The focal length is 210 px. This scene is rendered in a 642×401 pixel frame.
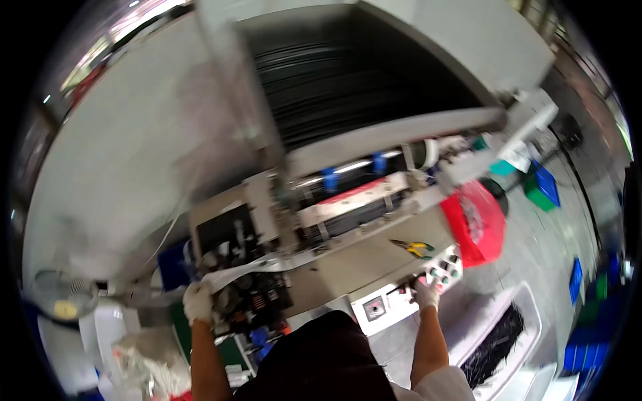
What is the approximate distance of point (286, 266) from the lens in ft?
1.84

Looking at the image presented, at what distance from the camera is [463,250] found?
2.029ft

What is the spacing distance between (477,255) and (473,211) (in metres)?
0.30

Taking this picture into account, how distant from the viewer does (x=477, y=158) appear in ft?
1.89

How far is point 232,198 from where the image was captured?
65.9cm

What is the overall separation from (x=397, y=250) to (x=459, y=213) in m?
0.27

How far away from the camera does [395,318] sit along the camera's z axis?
1.983 ft

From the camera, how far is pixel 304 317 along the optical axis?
107.8cm

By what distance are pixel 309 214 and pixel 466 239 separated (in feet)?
1.84

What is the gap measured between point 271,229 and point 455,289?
1.14 meters

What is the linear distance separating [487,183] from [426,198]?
1161 mm

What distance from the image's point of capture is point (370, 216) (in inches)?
20.80

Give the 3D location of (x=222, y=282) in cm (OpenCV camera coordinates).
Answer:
(-26.6, 17.6, 46.3)

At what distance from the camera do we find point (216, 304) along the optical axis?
45.5 centimetres

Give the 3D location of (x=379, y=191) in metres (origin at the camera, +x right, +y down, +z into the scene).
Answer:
(0.122, -0.050, 0.454)

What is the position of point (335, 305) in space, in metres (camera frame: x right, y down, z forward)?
(0.055, 0.510, 1.062)

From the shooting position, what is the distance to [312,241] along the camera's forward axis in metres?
0.49

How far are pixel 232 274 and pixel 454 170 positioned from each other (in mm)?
724
